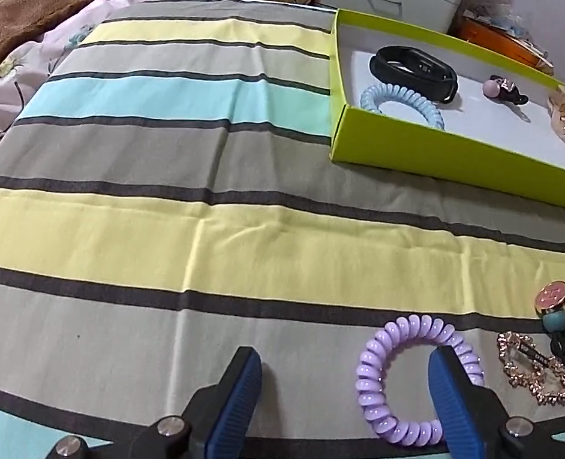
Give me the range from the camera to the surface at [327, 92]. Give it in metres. 0.228 metres
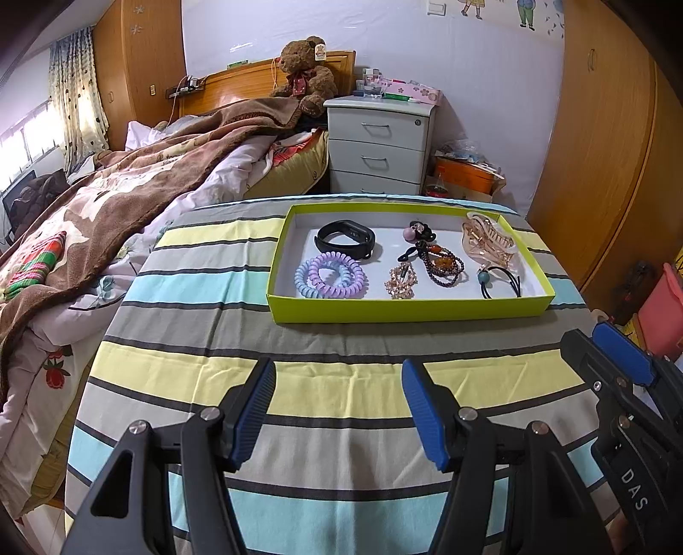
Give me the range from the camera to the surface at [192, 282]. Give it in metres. 0.259 metres
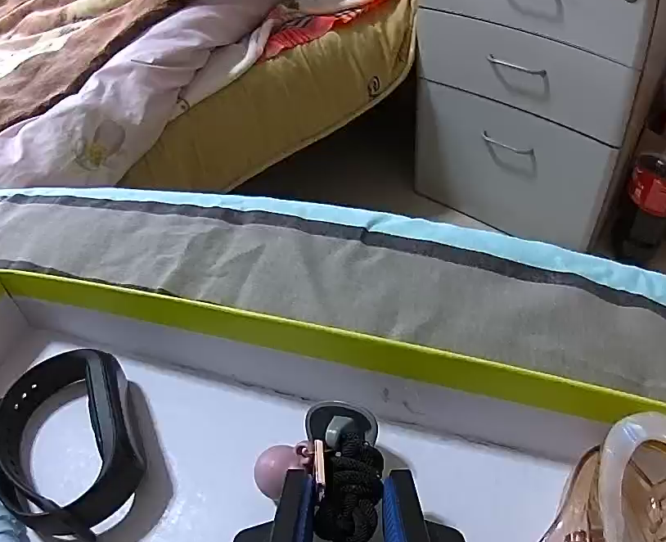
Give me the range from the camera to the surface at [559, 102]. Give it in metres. 0.718 metres
